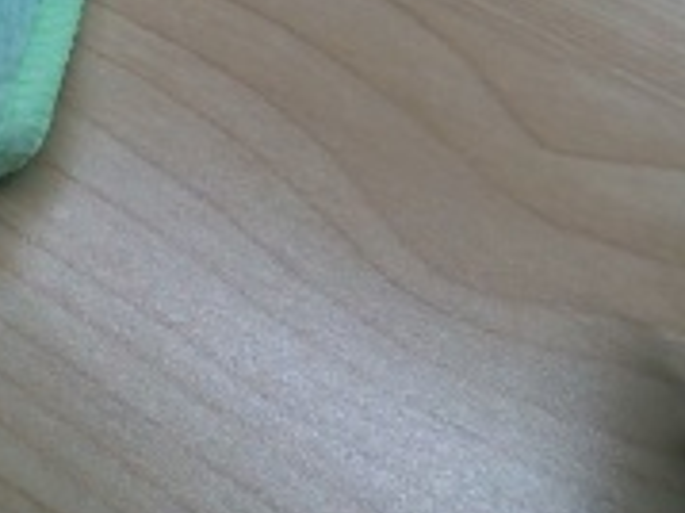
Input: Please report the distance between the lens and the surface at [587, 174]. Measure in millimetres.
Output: 120 millimetres.
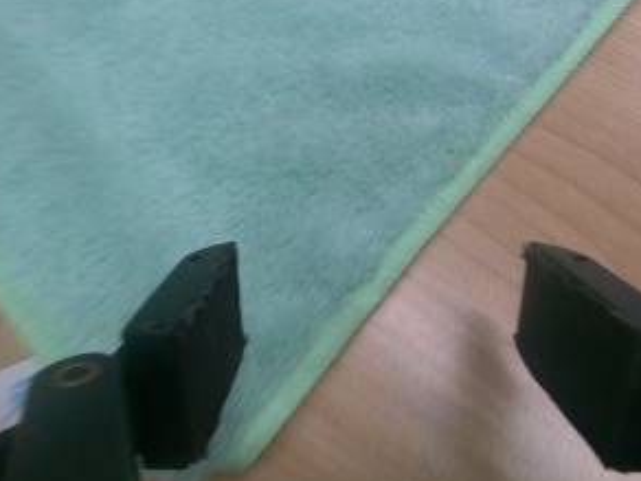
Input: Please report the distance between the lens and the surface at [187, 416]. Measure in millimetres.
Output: 69 millimetres.
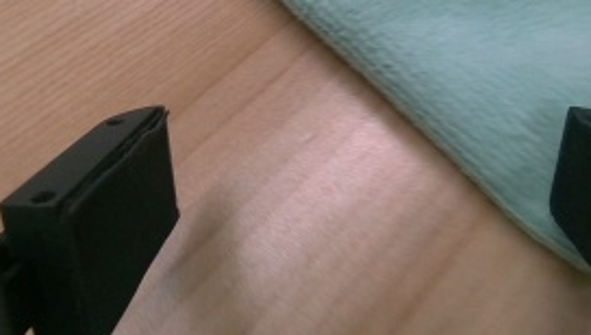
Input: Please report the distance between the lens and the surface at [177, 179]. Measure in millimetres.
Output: 121 millimetres.
